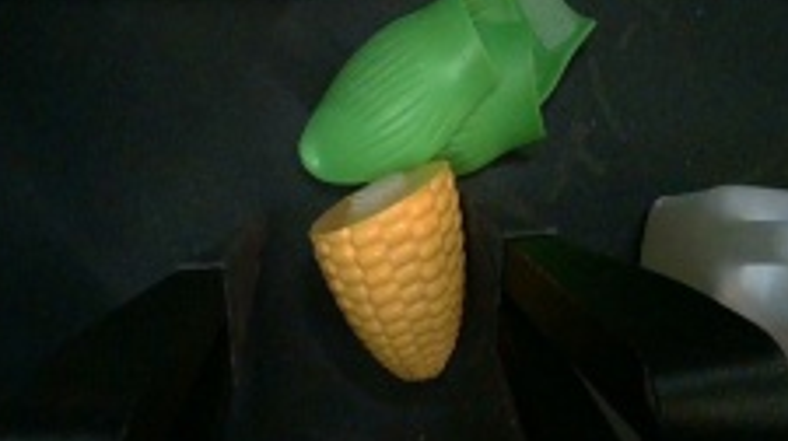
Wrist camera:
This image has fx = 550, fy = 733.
1. real length of the green husk (meters)? Reply in plain English.
The estimated length of the green husk is 0.08 meters.
2. What depth does the camera see the green husk at (meters)? Reply in plain English.
From the lens, the green husk is about 0.15 meters away.
